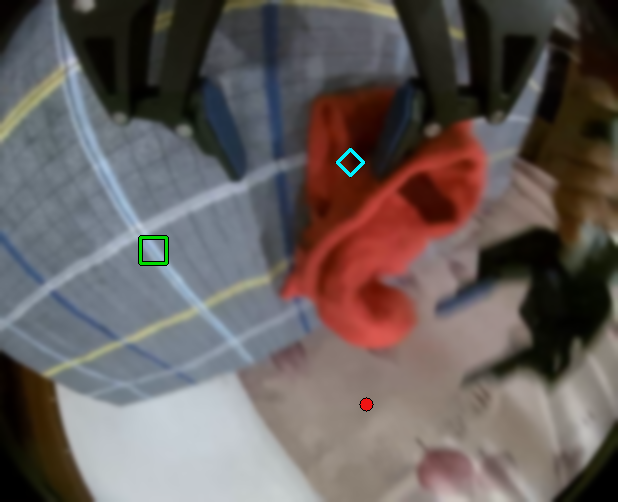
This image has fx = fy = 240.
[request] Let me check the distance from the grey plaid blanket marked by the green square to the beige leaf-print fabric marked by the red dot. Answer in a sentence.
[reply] The beige leaf-print fabric marked by the red dot lies at a distance from the grey plaid blanket marked by the green square of about 349 mm.
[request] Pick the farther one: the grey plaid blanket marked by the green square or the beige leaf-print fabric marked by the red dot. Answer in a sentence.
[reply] When the grey plaid blanket marked by the green square and the beige leaf-print fabric marked by the red dot are compared by camera distance, the farther is the beige leaf-print fabric.
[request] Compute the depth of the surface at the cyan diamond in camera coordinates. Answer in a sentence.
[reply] Seen from the camera, the surface at the cyan diamond lies at a depth of 144 mm.
